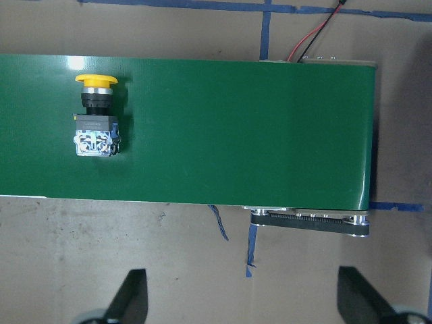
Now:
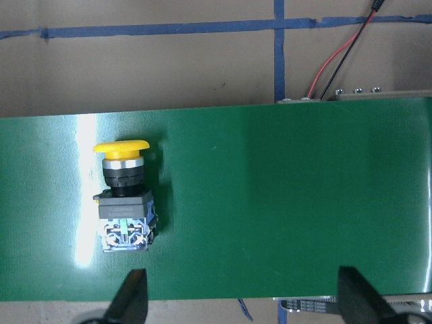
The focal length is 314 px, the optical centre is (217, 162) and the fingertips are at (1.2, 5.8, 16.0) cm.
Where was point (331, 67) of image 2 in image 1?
[304, 44]
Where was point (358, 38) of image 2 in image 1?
[327, 24]
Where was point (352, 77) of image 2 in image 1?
[320, 53]
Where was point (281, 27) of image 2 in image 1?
[269, 10]
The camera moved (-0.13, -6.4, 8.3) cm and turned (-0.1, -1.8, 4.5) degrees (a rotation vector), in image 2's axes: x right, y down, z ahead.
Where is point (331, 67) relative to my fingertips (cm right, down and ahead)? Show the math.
In image 1: (304, 44)
Lens distortion: small
Without the rotation = (304, 44) rotated by (0.1, 1.8, -4.5) degrees = (305, 35)
Parallax in y = 35 - 67 = -32 px
Pixels from centre = 35 - 162 = -127 px
Depth = (focal length * move down - pixels from centre * move ahead) / parallax = (314 * (-6.4) - (-127) * 8.3) / (-32) = (-2009.6 - (-1054.1)) / (-32) = -955.5 / (-32) = 29.9 cm
Right of the camera = (x - centre x) * depth / focal length = (331 - 217) * 29.9 / 314 = 10.9 cm
Down from the camera = (y - centre y) * depth / focal length = (67 - 162) * 29.9 / 314 = -9.0 cm
From the fingertips = (right, down, depth) - fingertips = (10.9, -9.0, 29.9) - (1.2, 5.8, 16.0) = (9.7, -14.8, 13.9) cm
Would the fingertips close on that exact spot? no
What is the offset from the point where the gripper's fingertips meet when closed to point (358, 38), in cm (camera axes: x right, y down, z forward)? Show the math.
In image 1: (327, 24)
Lens distortion: small
Without the rotation = (327, 24) rotated by (0.1, 1.8, -4.5) degrees = (327, 13)
Parallax in x = 327 - 358 = -31 px
Pixels from centre = 327 - 217 = 110 px
Depth = (focal length * move right - pixels from centre * move ahead) / parallax = (314 * (-0.13) - 110 * 8.3) / (-31) = (-40.82 - 913) / (-31) = -953.82 / (-31) = 30.8 cm
Right of the camera = (x - centre x) * depth / focal length = (358 - 217) * 30.8 / 314 = 13.8 cm
Down from the camera = (y - centre y) * depth / focal length = (38 - 162) * 30.8 / 314 = -12.2 cm
From the fingertips = (right, down, depth) - fingertips = (13.8, -12.2, 30.8) - (1.2, 5.8, 16.0) = (12.6, -18.0, 14.8) cm
Would the fingertips close on that exact spot? no
